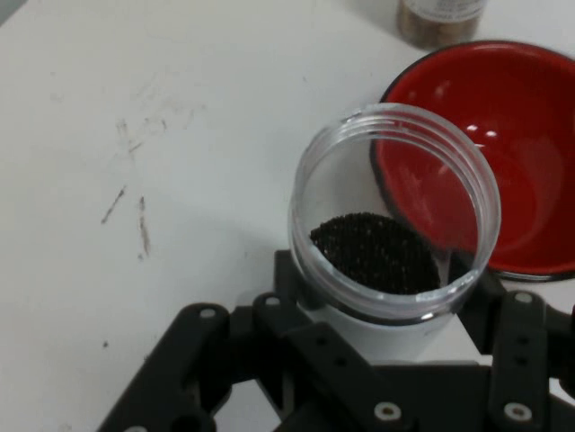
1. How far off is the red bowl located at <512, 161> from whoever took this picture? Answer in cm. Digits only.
35.4
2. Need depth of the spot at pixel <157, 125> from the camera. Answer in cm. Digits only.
38.5
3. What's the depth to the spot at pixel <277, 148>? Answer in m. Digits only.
0.373
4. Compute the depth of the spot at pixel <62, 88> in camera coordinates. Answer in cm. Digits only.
40.3
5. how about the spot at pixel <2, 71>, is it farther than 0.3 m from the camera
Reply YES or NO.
YES
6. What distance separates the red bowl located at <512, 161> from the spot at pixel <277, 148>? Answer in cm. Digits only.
15.4
